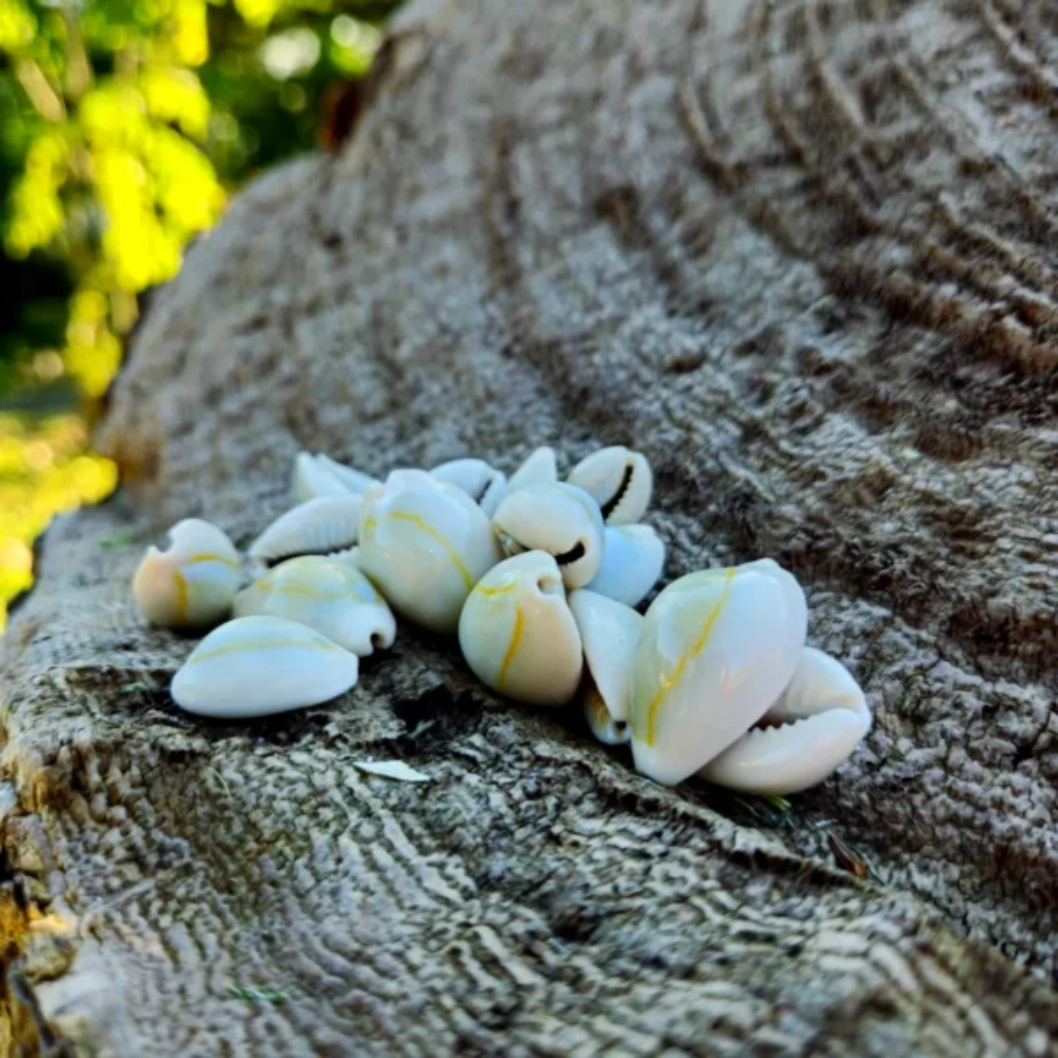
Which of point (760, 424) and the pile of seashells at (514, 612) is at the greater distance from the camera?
Point (760, 424).
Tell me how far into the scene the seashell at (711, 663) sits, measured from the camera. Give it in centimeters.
14.2 centimeters.
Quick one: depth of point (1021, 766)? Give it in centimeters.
14.7 centimeters.
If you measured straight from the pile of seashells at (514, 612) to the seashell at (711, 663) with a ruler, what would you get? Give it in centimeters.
1.9 centimeters.
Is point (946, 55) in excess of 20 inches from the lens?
Nope.
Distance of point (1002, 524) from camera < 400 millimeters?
Yep.
